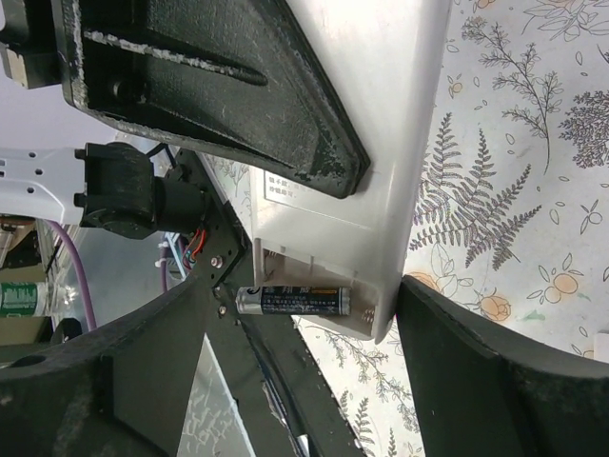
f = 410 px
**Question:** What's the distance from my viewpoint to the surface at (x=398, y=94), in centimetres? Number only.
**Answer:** 9.9

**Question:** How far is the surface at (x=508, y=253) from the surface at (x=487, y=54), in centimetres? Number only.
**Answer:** 14.2

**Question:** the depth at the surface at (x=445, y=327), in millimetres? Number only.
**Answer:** 96

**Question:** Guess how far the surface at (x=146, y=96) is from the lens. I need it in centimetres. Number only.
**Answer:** 12.4

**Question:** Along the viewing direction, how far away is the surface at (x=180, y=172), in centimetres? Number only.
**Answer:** 54.6

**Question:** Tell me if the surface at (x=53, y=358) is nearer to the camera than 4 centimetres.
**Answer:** no

